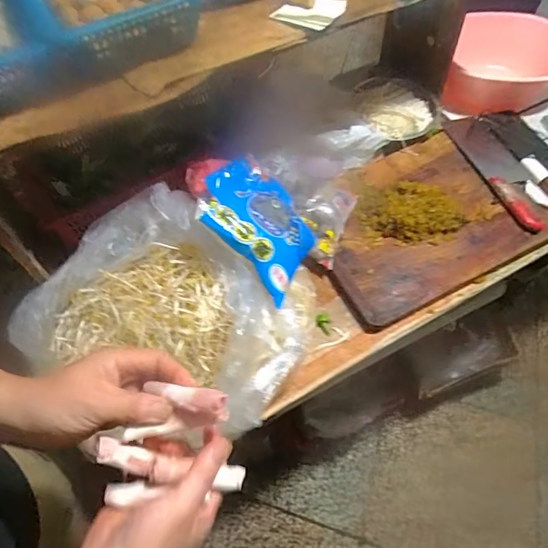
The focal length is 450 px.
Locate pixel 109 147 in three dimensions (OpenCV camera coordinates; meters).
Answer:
(-0.346, -0.268, 0.939)

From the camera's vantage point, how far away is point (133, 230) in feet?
2.336

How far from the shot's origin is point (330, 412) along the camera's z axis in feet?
3.742

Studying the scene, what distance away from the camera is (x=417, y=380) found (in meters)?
1.204

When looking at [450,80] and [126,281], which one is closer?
[126,281]

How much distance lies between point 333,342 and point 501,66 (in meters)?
0.764

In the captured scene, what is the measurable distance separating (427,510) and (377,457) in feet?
0.631

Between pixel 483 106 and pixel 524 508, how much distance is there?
1099 millimetres

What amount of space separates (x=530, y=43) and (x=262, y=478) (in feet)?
4.248

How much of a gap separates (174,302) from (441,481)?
1064 millimetres

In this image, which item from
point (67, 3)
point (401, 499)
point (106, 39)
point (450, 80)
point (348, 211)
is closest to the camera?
point (106, 39)

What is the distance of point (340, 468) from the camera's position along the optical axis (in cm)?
130.3

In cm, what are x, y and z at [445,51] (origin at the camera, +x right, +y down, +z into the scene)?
(36.0, -46.8, 93.7)

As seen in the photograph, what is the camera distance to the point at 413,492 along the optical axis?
1295 millimetres

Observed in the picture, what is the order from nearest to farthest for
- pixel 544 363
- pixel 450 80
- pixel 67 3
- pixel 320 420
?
pixel 67 3
pixel 450 80
pixel 320 420
pixel 544 363

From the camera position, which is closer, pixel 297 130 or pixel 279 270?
pixel 279 270

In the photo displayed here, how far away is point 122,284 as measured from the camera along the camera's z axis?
70.6cm

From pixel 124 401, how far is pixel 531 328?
4.883 feet

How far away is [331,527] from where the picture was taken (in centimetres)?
123.9

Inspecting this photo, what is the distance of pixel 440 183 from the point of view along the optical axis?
86.9 cm

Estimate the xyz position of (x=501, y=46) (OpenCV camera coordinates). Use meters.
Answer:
(0.519, -0.517, 1.013)

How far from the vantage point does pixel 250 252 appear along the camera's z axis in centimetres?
63.7
